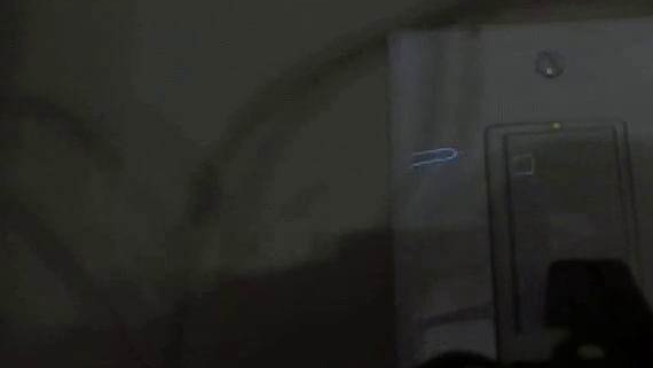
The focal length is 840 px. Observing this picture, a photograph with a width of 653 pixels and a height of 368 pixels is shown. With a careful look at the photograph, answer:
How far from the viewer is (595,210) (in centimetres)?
19.4

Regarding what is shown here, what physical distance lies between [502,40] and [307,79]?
5.0 cm

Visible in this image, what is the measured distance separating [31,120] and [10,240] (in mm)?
30

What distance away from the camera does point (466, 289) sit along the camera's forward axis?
19.1 cm

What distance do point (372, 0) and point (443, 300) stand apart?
81 mm

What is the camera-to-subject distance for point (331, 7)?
0.222 metres

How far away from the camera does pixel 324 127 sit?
21.2 cm

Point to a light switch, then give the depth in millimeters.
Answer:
(573,206), 194 millimeters

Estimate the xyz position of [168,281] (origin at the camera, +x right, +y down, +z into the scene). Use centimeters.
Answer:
(-3.7, 2.3, 20.5)

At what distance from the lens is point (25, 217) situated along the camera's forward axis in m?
0.215

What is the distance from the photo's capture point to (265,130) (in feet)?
0.701

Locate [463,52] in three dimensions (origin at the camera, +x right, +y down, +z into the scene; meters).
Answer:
(0.035, -0.033, 0.212)

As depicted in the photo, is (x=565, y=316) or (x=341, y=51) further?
(x=341, y=51)

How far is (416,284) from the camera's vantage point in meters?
0.193

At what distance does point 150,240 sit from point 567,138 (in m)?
0.104

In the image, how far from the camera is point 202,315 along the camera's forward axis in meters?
0.201
